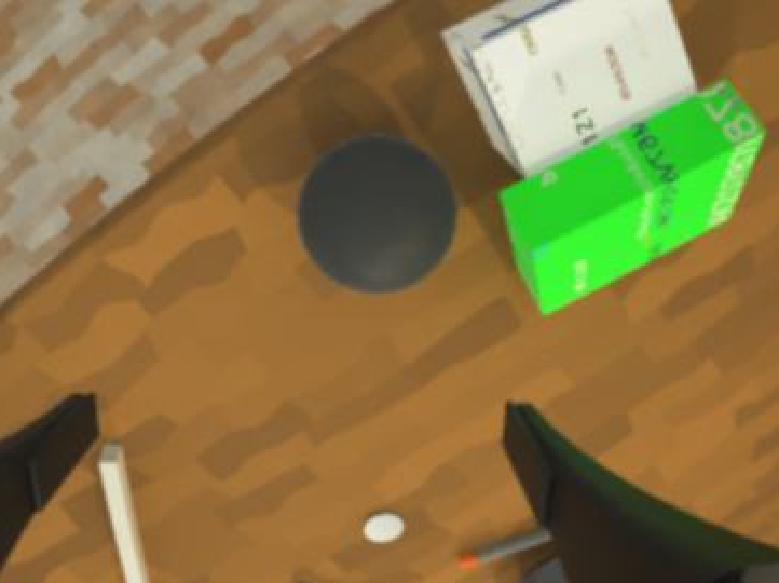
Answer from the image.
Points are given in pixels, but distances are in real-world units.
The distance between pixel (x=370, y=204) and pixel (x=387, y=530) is 21 cm.
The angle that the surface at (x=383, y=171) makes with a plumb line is 38 deg.
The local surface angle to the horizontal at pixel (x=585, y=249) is 39 deg.
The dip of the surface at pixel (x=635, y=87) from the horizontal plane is 0 deg.
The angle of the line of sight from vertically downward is 29 deg.
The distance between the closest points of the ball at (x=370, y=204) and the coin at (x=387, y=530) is 15 cm.
